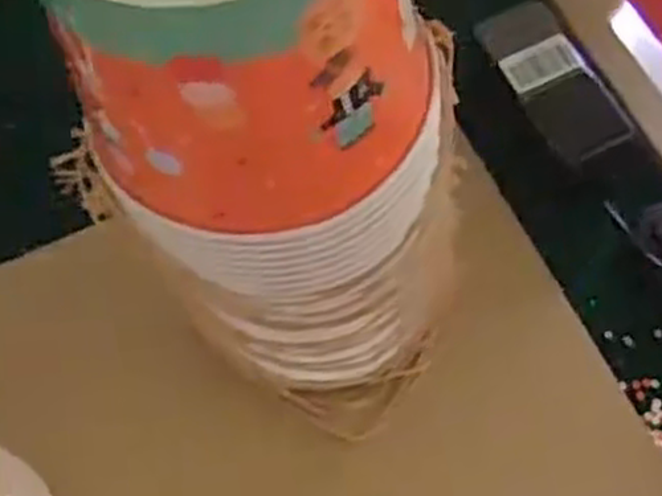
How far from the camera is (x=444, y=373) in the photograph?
1.995 ft

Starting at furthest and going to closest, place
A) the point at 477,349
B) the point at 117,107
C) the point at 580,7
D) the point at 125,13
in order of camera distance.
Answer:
the point at 580,7 → the point at 477,349 → the point at 117,107 → the point at 125,13

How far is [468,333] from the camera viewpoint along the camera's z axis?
0.609 meters

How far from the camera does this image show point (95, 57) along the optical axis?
0.371m

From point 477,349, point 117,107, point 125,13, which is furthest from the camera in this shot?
point 477,349

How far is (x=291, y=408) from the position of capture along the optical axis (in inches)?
24.60

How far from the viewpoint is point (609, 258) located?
636 millimetres

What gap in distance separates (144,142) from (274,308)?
135 mm

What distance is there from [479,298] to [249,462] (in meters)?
0.178

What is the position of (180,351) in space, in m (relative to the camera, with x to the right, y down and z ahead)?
(-0.094, 0.066, 0.638)

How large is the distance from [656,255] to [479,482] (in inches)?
7.26

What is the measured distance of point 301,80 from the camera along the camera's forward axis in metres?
0.380

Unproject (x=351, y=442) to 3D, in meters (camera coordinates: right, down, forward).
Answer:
(0.013, 0.122, 0.615)

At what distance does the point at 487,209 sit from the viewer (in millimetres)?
622

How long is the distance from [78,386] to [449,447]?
9.23 inches

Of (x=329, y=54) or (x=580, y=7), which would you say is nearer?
(x=329, y=54)

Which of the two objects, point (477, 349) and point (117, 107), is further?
point (477, 349)

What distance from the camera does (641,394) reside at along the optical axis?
0.596 meters

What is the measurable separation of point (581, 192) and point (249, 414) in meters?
0.261

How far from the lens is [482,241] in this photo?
0.619 meters

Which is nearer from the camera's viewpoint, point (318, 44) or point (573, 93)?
point (318, 44)

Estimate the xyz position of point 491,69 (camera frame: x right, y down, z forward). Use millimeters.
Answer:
(110, -122, 673)

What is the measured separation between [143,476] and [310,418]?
0.110 meters
